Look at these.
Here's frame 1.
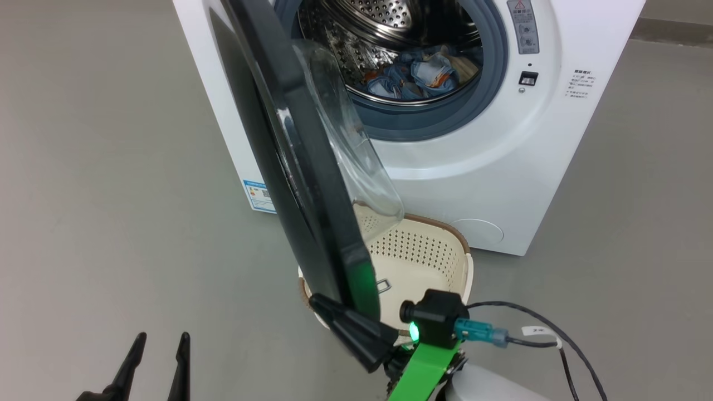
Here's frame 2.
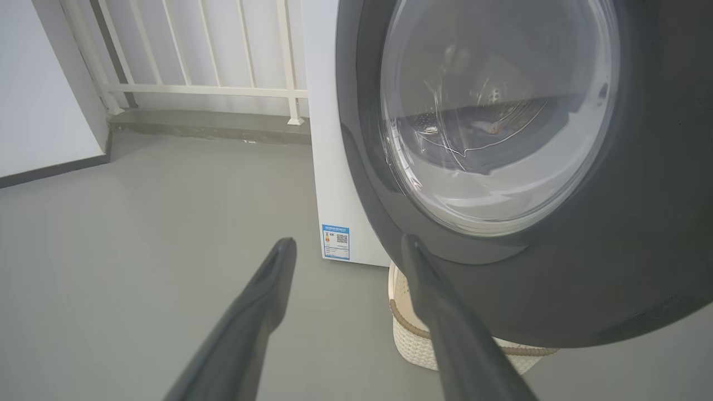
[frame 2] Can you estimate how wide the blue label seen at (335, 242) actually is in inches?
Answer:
roughly 2.6 inches
